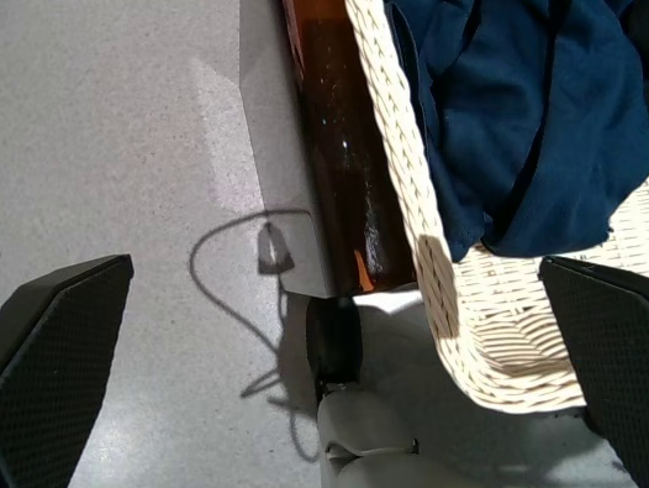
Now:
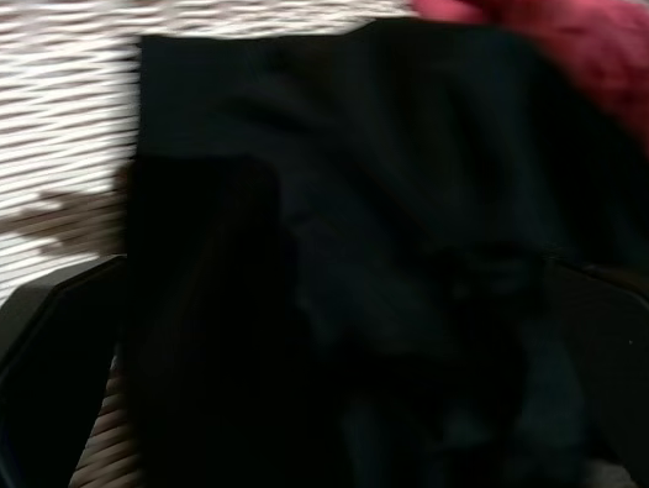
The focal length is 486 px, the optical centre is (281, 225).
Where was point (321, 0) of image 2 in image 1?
out of view
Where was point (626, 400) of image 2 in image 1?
on the gripper
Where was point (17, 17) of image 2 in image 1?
out of view
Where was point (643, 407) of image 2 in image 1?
on the gripper
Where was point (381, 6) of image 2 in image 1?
out of view
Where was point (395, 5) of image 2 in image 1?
out of view
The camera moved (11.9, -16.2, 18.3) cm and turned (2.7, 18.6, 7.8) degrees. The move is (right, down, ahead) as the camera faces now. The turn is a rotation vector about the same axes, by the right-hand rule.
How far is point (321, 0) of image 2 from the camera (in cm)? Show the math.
Match in image 1: out of view, so can't triangulate
Depth by eye ≈ 20.8 cm
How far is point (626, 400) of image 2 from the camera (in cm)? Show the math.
Match in image 1: it moves with the camera, so can't triangulate
Depth by eye ≈ 8.1 cm
